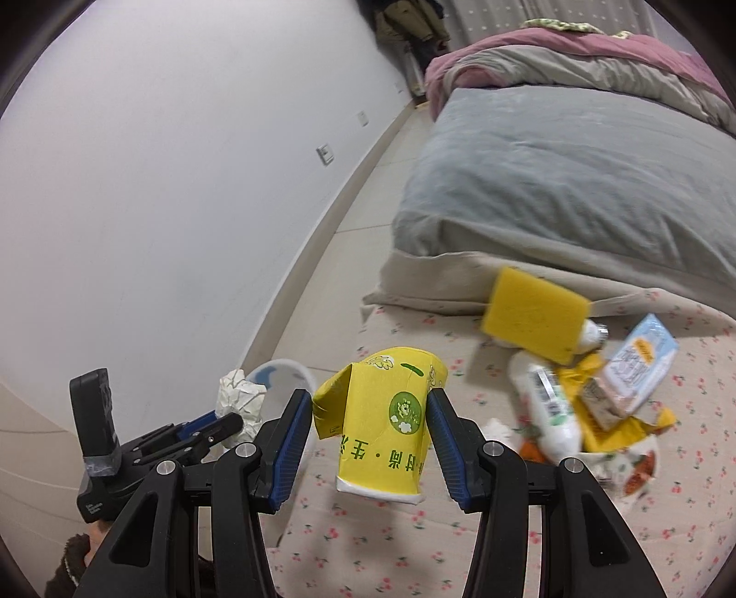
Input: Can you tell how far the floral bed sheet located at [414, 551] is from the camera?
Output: 0.192 m
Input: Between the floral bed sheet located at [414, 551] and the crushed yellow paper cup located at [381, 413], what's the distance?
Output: 0.196 m
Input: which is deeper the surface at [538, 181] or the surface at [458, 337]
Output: the surface at [458, 337]
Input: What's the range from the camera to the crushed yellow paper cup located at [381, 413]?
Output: 0.103 m
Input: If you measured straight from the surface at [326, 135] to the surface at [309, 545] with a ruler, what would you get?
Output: 1.354 m
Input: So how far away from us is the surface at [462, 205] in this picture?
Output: 0.242 m
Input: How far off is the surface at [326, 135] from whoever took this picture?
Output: 1.049 m
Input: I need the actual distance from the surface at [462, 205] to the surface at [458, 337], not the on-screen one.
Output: 0.138 m
